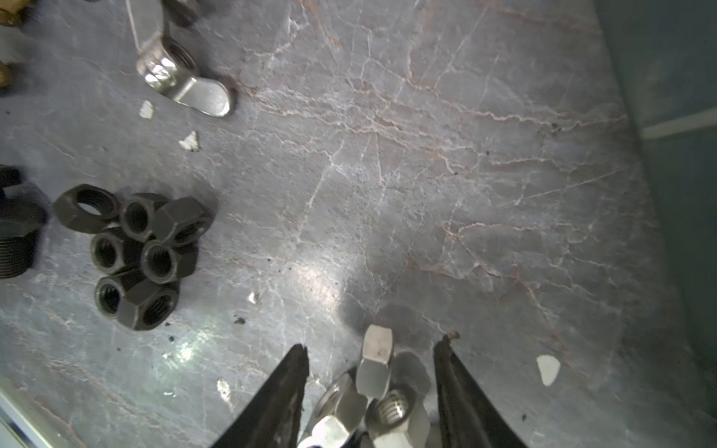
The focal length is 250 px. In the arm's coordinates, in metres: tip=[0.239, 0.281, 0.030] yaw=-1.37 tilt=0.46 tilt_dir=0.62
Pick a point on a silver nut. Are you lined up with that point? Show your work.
Silver nut: at (340, 409)
Going straight down, the gripper lands at: (368, 351)
Offset right in the image ≈ -0.010 m
Offset up in the image ≈ -0.021 m
Image right, in the arm's axes = (cos(yaw), sin(yaw)) = (cos(-1.37), sin(-1.37)) = (0.199, -0.980)
Image up, in the arm's axes = (-sin(yaw), cos(yaw)) = (0.980, 0.199)
Move = offset right × image right + offset up × image up = -0.010 × (0.199, -0.980) + (-0.021) × (0.980, 0.199) = (-0.023, 0.006) m
Target = tip + move = (0.239, 0.281) + (-0.023, 0.006) = (0.216, 0.287) m
Distance to move = √((-0.023)² + 0.006²) = 0.024 m
Lined up (within 0.02 m)? 0.024 ≥ 0.02, so no
